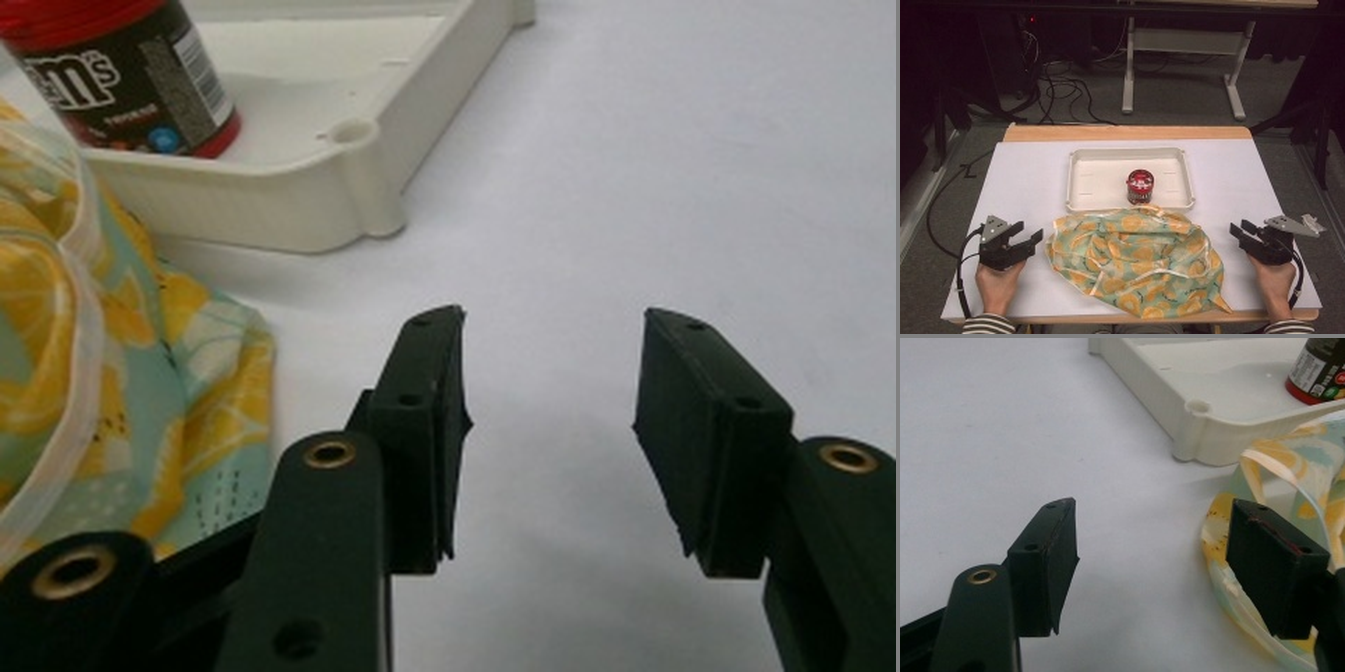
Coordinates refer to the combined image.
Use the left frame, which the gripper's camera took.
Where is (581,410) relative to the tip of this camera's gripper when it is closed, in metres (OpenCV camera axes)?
(0.016, 0.010, 0.042)

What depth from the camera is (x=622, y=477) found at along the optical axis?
13.9cm

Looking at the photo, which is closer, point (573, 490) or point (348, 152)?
point (573, 490)

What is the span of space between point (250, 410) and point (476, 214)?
100mm

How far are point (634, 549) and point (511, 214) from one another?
0.121m

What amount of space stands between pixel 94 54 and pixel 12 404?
167 mm

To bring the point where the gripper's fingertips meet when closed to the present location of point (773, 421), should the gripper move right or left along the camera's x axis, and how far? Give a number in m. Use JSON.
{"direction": "right", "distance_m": 0.020}

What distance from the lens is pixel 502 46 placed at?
0.943 feet

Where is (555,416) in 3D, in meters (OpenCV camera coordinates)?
(0.028, 0.020, 0.153)

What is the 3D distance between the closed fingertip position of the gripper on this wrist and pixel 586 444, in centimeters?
4.3

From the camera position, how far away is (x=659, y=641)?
0.115 metres

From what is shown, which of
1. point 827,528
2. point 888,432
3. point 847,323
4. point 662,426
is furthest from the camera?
point 847,323

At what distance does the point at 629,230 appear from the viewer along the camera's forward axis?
191mm

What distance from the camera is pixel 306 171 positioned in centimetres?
18.5

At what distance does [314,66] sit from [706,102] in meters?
0.193

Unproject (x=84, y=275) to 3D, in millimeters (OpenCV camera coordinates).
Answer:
(-78, -13, 137)

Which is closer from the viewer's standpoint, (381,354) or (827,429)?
(827,429)

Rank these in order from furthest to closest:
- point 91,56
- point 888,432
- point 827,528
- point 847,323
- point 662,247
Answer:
point 91,56
point 662,247
point 847,323
point 888,432
point 827,528

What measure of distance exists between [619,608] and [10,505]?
0.112m

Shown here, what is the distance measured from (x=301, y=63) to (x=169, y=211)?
0.140 meters

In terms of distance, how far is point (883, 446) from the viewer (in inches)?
5.11

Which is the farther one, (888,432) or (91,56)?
(91,56)

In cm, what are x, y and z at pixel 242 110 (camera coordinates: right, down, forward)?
(-9.7, -10.7, 29.6)

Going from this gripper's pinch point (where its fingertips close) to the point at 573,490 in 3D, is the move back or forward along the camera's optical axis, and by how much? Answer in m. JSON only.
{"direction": "forward", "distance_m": 0.028}

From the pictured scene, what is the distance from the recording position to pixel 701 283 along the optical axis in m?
0.172

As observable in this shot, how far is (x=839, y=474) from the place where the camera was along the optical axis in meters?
0.063

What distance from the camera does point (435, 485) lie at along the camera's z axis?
77mm
